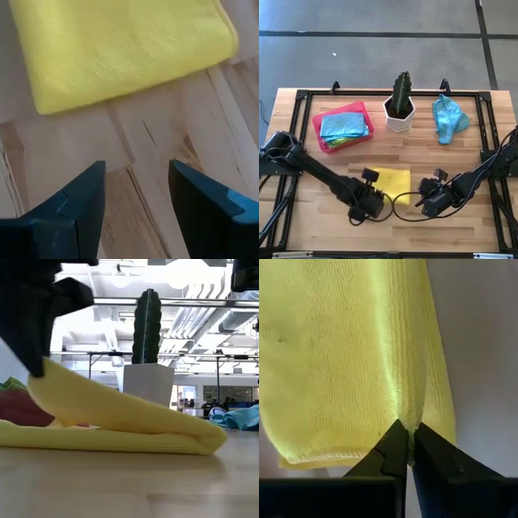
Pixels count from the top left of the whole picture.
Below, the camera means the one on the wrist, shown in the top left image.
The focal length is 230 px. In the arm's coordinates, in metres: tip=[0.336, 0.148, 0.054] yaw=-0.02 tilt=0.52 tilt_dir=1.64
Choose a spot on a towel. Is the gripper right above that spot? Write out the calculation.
Towel: at (121, 50)
Spot straight below the gripper: (136, 169)
Gap right in the image ≈ -0.010 m
Gap up in the image ≈ 0.080 m
Image right, in the arm's axes = (cos(yaw), sin(yaw)) = (cos(-0.02), sin(-0.02)) = (1.000, -0.020)
Image up, in the arm's axes = (-sin(yaw), cos(yaw)) = (0.020, 1.000)
Move = gap right × image right + gap up × image up = -0.010 × (1.000, -0.020) + 0.080 × (0.020, 1.000) = (-0.008, 0.080) m
New position = tip + move = (0.336, 0.148) + (-0.008, 0.080) = (0.328, 0.228) m
Length of the move = √((-0.008)² + 0.080²) = 0.080 m
Lined up (within 0.02 m)? 0.080 ≥ 0.02, so no
